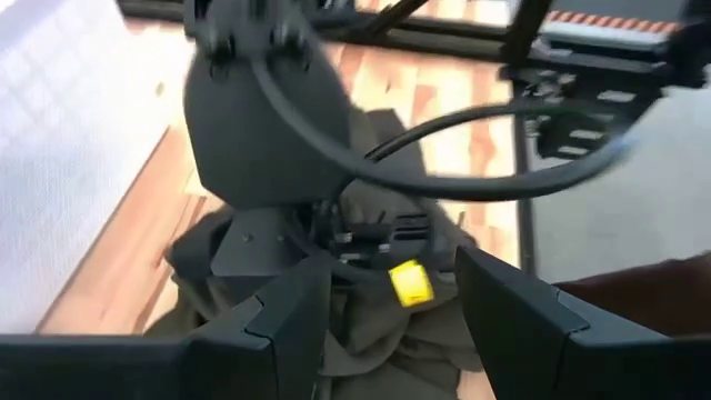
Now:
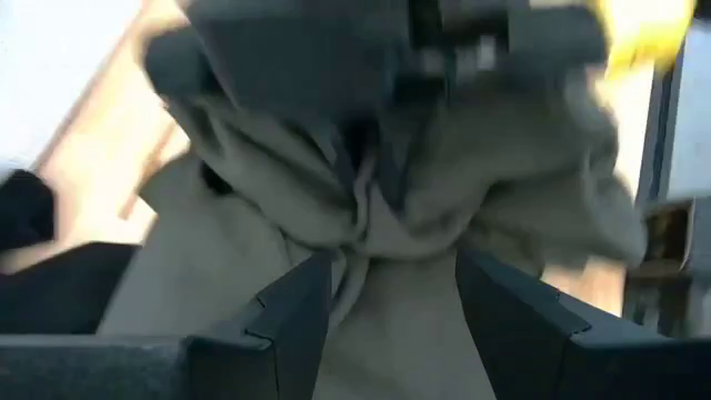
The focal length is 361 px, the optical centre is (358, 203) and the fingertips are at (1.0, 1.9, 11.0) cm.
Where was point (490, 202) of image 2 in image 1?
[411, 326]
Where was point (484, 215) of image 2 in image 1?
[412, 338]
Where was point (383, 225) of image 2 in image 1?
[335, 354]
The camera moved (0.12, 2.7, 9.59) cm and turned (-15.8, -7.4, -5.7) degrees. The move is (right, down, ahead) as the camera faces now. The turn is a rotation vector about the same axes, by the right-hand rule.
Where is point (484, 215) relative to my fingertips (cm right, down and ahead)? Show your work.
Match in image 1: (412, 338)
Lens distortion: small
With the camera's turn undone = (412, 338) rotated by (15.8, 7.4, 5.7) degrees = (448, 241)
Shift in x = 448 − 484 = -36 px
Pixels from centre = 448 − 358 = 90 px
Depth = (focal length × move right − pixels from centre × move ahead) ÷ shift = (361 × 0.12 − 90 × 9.59) ÷ (-36) = (43.32 − 863.1) ÷ (-36) = -819.78 ÷ (-36) = 22.8 cm
Right of the camera = (x − centre x) × depth ÷ focal length = (484 − 358) × 22.8 ÷ 361 = 8.0 cm
Down from the camera = (y − centre y) × depth ÷ focal length = (215 − 203) × 22.8 ÷ 361 = 0.8 cm
Offset = (right, down, depth) − fingertips = (8.0, 0.8, 22.8) − (1.0, 1.9, 11.0) = (7.0, -1.1, 11.8) cm
Would the fingertips close on that exact spot? no
